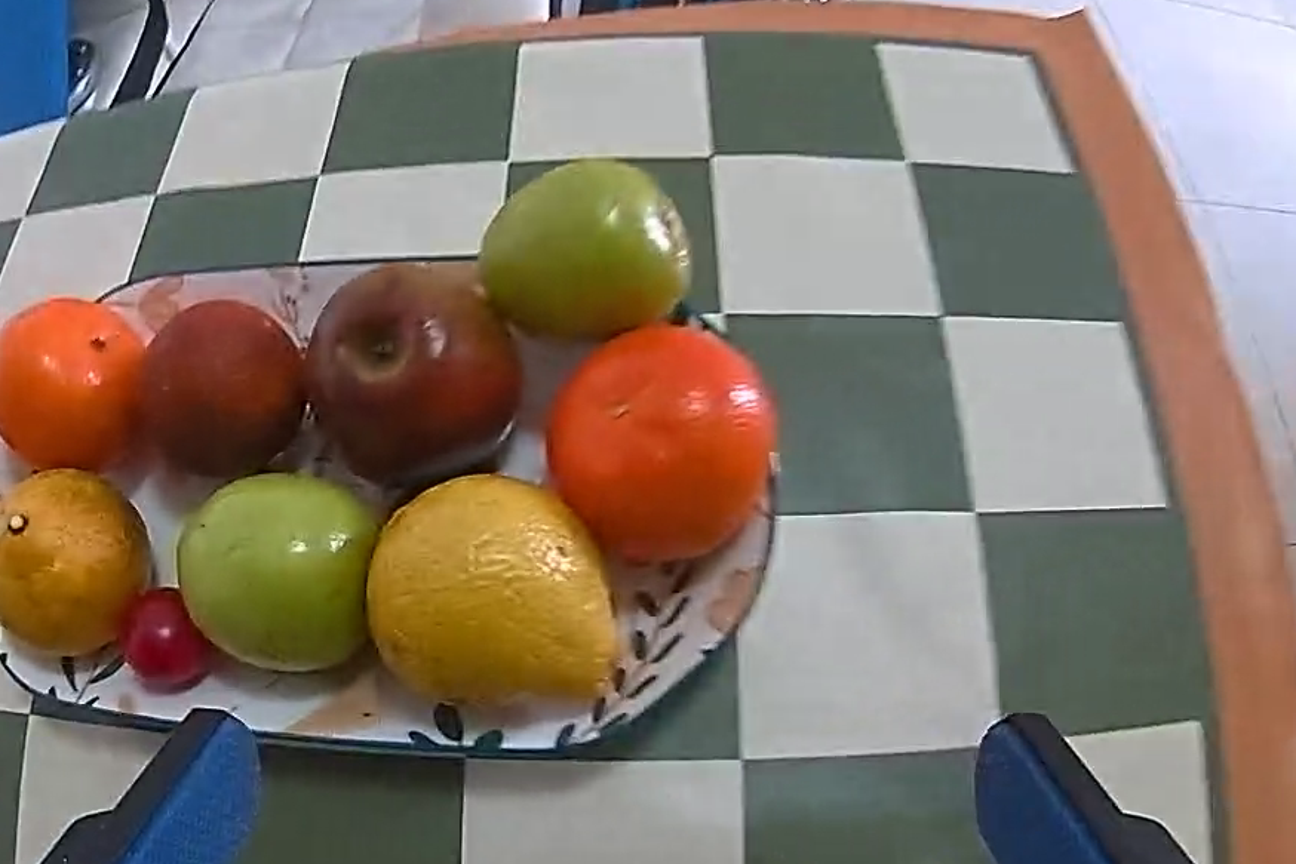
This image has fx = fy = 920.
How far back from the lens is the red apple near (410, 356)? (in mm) 239
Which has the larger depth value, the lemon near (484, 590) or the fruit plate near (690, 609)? fruit plate
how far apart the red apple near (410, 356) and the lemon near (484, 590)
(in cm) 6.8
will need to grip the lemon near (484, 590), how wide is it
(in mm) 59
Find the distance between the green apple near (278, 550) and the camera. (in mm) 225
